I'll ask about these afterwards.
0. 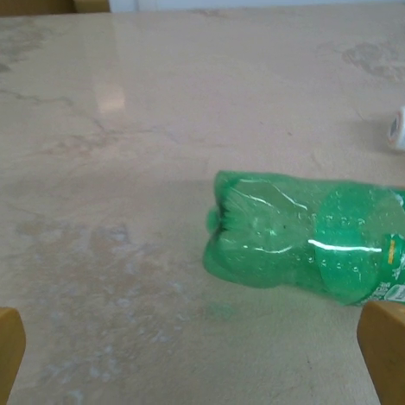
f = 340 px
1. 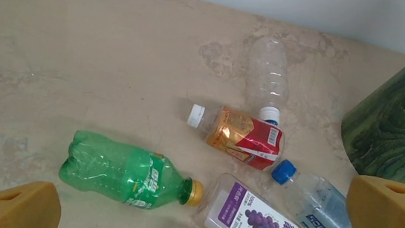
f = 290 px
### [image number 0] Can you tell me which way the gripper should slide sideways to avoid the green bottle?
left

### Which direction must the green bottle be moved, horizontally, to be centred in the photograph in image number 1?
right

